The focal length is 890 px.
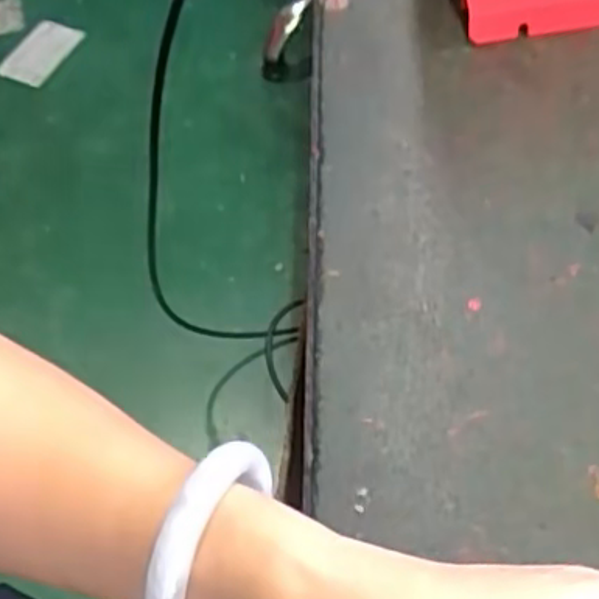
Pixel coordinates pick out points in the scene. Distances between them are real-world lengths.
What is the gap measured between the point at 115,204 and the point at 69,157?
111mm

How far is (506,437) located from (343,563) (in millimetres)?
137

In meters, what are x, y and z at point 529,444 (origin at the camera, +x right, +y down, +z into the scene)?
(0.095, 0.059, 0.354)

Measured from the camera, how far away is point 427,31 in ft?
1.656

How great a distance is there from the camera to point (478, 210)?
42.8 centimetres

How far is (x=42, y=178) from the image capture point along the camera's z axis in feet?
4.575

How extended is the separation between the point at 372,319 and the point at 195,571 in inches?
6.67

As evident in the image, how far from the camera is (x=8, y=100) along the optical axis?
148.8 cm

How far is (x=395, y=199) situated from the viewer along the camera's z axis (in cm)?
43.8

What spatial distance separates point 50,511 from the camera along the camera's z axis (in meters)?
0.291

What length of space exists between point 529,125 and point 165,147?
1.058m

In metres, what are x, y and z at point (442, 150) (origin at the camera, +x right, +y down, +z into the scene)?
(0.073, -0.073, 0.455)

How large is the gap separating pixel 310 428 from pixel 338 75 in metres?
0.210

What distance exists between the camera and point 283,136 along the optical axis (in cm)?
146.0

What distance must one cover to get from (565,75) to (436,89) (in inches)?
2.68

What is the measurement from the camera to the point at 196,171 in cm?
139.4

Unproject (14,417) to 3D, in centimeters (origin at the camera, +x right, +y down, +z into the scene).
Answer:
(-9.7, 4.2, 31.4)

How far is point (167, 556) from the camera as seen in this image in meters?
0.258
